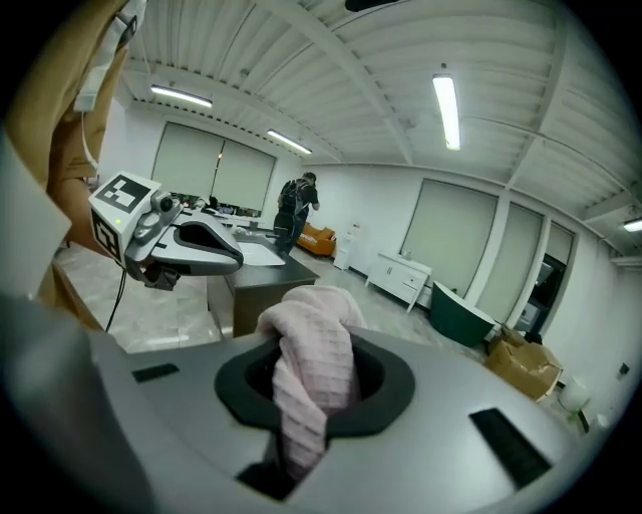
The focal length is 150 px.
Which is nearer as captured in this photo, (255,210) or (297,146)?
(297,146)

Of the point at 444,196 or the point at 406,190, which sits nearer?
the point at 444,196

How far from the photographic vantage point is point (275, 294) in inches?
28.19

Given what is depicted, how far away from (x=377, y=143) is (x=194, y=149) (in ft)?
15.48

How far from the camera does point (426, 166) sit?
239.0 cm

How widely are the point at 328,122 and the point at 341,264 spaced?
3.12 metres

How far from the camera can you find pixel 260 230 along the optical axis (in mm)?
5075

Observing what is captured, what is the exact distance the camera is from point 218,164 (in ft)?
11.73

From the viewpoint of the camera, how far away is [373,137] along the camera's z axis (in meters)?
2.46

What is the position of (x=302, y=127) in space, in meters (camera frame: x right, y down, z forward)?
(-0.388, -2.647, 2.697)

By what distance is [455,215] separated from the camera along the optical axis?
230.5 centimetres

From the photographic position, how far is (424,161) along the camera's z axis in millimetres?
2398

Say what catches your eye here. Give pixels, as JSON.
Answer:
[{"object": "pink cloth", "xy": [307, 366]}]

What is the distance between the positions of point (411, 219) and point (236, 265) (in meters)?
3.48

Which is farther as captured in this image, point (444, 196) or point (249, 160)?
point (249, 160)

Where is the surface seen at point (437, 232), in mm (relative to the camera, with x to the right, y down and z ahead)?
(2330, -386, 2560)

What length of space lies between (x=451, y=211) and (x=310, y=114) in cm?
327.0

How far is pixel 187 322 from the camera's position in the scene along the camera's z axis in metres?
0.97
